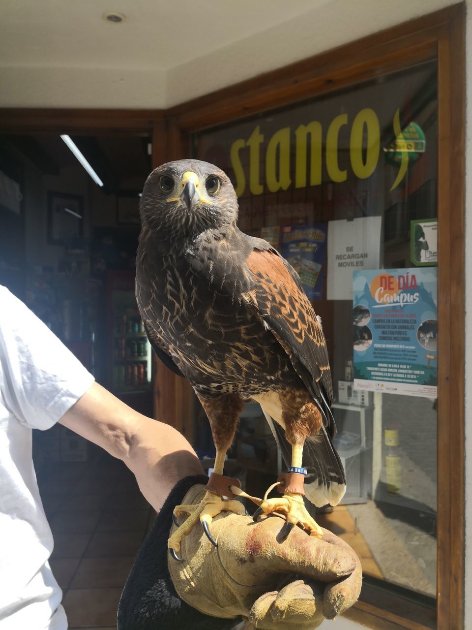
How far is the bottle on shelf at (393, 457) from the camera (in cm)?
231.4
